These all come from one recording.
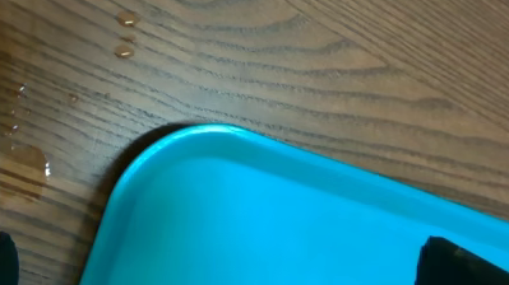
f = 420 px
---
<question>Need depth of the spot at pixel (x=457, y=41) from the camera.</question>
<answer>roughly 27.2 centimeters</answer>
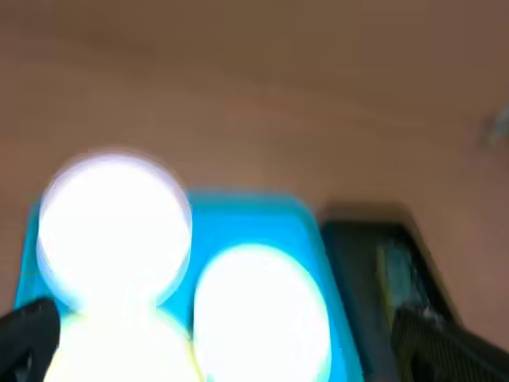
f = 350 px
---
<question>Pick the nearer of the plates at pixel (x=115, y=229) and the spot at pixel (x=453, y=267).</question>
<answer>the plates at pixel (x=115, y=229)</answer>
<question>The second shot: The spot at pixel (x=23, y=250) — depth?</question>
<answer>roughly 39.1 centimeters</answer>
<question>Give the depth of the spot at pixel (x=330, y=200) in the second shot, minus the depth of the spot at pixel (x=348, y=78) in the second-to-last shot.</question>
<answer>41.8 centimeters</answer>
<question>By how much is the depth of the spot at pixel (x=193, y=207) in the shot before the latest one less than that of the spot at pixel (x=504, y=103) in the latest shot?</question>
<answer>69.7 centimeters</answer>
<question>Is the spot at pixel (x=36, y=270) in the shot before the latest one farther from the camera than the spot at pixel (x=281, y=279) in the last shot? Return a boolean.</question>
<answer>false</answer>
